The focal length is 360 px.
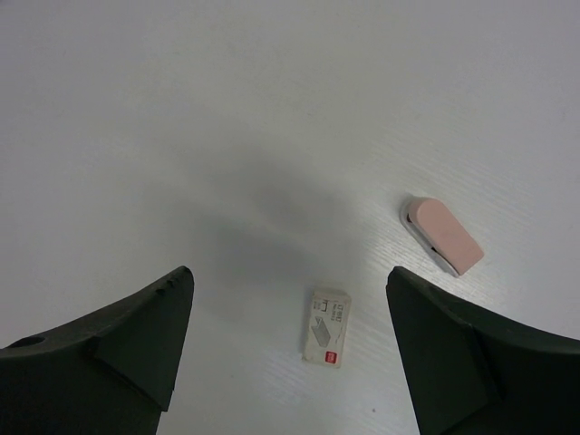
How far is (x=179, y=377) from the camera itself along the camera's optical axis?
0.977 feet

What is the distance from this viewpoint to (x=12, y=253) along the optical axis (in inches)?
12.34

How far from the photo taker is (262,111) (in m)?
0.290

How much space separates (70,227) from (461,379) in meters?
0.326

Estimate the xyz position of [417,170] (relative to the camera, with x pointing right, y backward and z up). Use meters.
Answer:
(0.096, -0.278, 0.038)

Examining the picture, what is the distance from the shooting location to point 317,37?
285 millimetres

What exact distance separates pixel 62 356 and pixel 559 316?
321mm

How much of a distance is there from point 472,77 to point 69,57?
33.8 cm

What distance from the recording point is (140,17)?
301 mm

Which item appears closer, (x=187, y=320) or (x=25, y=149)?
(x=187, y=320)

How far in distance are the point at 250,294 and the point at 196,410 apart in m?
0.110

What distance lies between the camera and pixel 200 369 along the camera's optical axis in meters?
0.296

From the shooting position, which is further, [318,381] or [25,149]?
[25,149]

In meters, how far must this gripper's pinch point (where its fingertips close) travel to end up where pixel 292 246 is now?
0.140

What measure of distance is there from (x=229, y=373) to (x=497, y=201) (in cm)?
25.4

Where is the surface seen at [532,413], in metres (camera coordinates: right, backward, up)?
(0.041, -0.061, -0.034)

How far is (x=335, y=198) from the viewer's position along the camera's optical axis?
285 millimetres

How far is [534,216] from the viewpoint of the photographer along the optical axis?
27.0 cm

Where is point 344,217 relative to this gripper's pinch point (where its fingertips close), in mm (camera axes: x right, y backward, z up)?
(42, -135, 26)

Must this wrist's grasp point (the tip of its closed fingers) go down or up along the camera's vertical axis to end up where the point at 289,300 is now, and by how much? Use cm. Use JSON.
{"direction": "down", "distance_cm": 4.2}

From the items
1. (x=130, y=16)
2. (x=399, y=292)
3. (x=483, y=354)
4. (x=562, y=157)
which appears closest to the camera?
(x=483, y=354)

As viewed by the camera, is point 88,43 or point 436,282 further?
point 88,43

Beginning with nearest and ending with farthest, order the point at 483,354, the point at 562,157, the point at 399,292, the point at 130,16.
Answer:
the point at 483,354 < the point at 399,292 < the point at 562,157 < the point at 130,16

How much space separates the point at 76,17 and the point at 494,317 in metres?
0.381

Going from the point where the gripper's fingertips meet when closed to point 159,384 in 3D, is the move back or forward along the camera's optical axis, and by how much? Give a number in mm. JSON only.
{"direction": "back", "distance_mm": 39}

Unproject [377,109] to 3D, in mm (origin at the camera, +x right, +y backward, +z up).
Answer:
(66, -281, 88)

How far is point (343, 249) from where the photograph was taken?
28.4 cm
